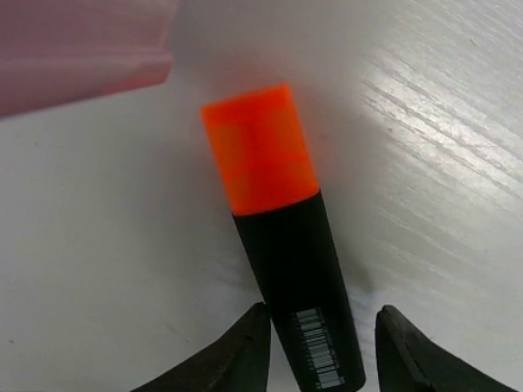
the orange highlighter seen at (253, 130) lateral offset relative to the gripper = 1.7 cm to the left
the orange highlighter range from camera = 12.4 cm
